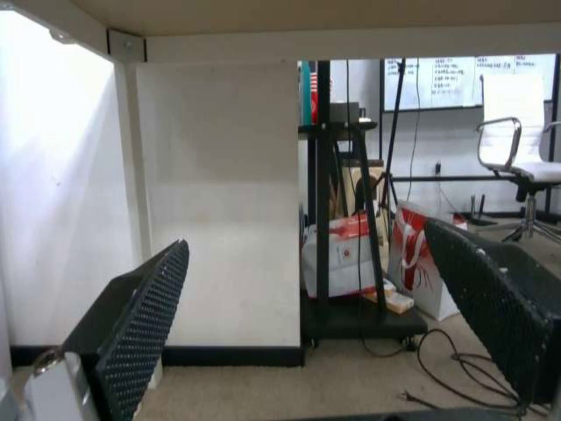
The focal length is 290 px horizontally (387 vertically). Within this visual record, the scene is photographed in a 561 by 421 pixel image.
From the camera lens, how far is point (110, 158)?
2.738 feet

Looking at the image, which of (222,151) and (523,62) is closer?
(222,151)

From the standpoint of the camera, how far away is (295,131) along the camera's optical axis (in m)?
0.809

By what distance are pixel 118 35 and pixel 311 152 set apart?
89.0cm

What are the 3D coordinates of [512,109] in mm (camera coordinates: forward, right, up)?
(2017, 1664, 563)

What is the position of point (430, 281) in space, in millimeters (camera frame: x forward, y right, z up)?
(1141, 609, -205)

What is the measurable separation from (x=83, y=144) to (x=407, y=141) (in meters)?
2.739

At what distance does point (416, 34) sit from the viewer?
2.107 feet

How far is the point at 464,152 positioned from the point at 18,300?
3373 millimetres

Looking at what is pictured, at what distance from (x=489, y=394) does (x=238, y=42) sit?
3.111ft

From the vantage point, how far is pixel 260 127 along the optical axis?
0.810m

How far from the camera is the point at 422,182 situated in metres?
2.820

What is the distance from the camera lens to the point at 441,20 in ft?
1.987

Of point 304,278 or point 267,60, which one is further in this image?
point 304,278

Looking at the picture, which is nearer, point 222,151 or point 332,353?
point 222,151

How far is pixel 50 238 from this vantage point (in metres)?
0.870

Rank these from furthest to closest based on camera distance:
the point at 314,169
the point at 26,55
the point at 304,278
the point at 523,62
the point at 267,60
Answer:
the point at 523,62 → the point at 314,169 → the point at 304,278 → the point at 26,55 → the point at 267,60

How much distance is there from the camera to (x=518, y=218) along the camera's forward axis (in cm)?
282.8

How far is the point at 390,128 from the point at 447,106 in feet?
1.625

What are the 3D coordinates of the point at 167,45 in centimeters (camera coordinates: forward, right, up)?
(67.1, -26.7, 29.9)

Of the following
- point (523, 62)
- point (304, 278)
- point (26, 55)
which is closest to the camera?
point (26, 55)

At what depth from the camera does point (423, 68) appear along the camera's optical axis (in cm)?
247.5

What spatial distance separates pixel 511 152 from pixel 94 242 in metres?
2.177
